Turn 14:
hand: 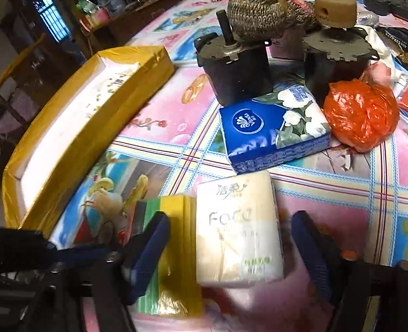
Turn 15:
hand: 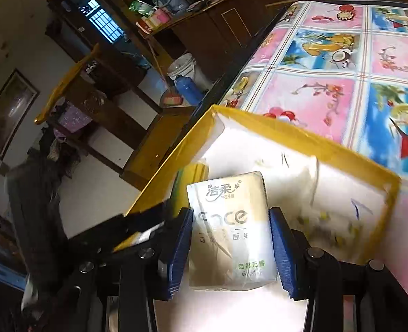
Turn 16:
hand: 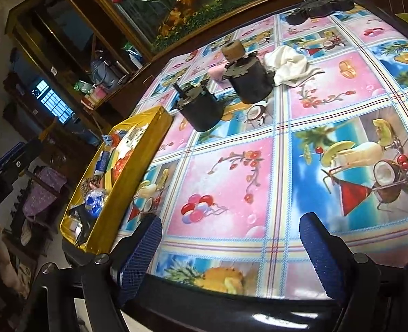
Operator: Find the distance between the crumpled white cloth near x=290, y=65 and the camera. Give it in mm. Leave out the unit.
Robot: 310
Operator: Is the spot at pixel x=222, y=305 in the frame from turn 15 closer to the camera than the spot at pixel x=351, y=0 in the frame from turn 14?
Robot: nope
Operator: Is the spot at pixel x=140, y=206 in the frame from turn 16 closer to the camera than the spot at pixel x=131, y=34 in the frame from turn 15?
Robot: yep
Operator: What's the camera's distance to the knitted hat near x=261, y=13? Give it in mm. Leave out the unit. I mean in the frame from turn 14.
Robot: 123
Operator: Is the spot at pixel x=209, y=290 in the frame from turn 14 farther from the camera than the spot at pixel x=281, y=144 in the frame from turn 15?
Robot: nope
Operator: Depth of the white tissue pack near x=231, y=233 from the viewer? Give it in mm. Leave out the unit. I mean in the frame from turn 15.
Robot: 113
